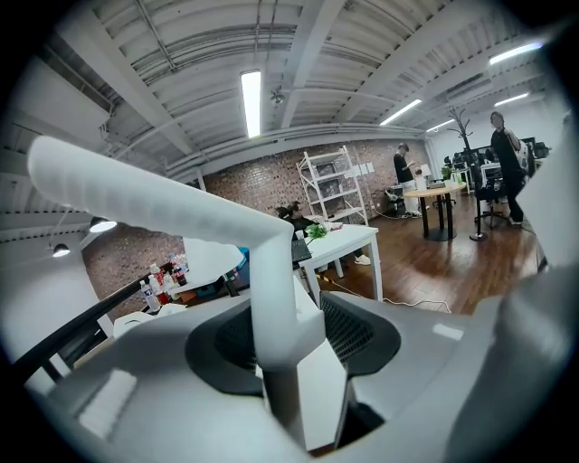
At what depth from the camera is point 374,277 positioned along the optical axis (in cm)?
93.4

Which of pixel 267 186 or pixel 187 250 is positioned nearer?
pixel 187 250

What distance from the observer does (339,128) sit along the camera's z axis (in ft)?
9.381

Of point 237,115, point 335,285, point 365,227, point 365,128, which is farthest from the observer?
point 365,128

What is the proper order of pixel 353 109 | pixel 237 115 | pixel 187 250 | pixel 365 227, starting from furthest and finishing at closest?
pixel 353 109, pixel 237 115, pixel 365 227, pixel 187 250

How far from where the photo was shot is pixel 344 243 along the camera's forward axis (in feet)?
2.817

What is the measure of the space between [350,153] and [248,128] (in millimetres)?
2927

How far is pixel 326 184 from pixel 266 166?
1.487 meters

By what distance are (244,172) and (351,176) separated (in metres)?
2.700

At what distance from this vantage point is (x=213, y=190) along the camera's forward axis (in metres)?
2.707

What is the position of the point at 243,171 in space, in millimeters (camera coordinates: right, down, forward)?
(-1032, -1235, 2827)

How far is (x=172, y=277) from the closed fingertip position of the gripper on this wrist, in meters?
1.248

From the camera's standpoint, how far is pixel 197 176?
248.1cm

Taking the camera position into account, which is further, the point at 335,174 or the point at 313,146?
the point at 313,146

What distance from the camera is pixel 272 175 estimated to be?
2976mm

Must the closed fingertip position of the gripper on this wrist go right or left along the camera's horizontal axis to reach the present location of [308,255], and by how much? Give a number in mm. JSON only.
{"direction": "right", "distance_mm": 109}

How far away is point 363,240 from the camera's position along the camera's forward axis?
87.1 cm

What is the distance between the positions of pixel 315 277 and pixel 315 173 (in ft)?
7.473

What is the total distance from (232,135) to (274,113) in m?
1.035

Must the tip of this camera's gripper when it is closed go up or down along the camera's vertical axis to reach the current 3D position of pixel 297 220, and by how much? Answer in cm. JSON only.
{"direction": "up", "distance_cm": 14.9}

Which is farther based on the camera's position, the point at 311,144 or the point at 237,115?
the point at 311,144

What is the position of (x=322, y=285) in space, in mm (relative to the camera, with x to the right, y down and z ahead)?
(431, 785, 1712)

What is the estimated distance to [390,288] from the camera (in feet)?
3.854

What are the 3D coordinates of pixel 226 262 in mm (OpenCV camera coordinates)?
(-221, 125, 441)

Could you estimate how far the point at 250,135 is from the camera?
189.9 cm

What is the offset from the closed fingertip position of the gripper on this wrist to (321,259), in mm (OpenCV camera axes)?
(186, 147, 708)

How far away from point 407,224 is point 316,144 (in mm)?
2873
